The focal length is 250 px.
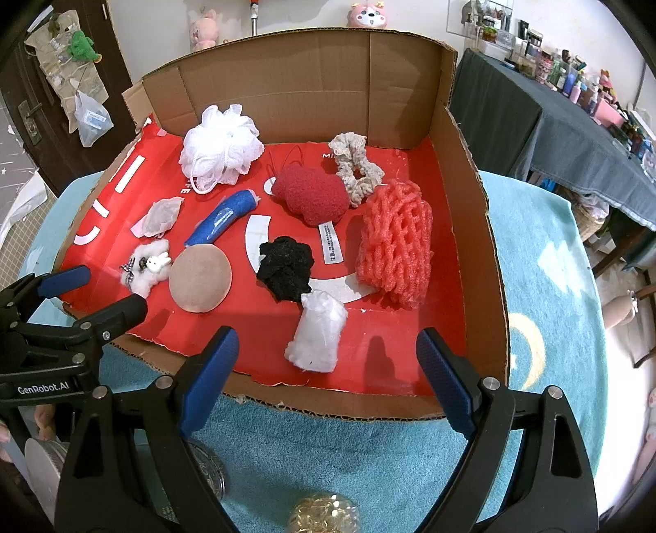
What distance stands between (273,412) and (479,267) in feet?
0.504

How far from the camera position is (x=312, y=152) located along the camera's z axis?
0.267 meters

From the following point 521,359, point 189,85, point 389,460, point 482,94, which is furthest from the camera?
point 482,94

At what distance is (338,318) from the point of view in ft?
0.494

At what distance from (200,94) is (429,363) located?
1.089ft

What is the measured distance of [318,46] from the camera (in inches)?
6.80

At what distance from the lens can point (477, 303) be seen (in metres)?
0.120

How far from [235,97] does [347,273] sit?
230 mm

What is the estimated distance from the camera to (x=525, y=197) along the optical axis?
9.02 inches

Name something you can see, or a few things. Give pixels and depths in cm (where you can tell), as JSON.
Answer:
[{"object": "gold wire ball", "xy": [324, 512]}, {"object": "black scrunchie", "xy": [286, 269], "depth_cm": 16.0}, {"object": "dark-covered table", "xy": [554, 123]}, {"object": "cream scrunchie", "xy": [354, 163], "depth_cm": 22.7}, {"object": "white wad", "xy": [317, 335], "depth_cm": 14.4}, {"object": "teal cloth", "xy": [541, 287], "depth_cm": 17.1}]

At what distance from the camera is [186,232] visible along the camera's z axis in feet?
0.713

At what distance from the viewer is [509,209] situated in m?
0.220

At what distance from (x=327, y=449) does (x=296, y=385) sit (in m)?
0.048

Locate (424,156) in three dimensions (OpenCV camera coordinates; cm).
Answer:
(10.3, -11.0, 23.3)

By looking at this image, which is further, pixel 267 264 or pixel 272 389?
pixel 267 264

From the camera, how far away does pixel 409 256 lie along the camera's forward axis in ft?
0.464

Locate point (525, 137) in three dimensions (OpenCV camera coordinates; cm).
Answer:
(49.2, -30.6, 41.9)

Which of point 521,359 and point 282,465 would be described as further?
point 521,359
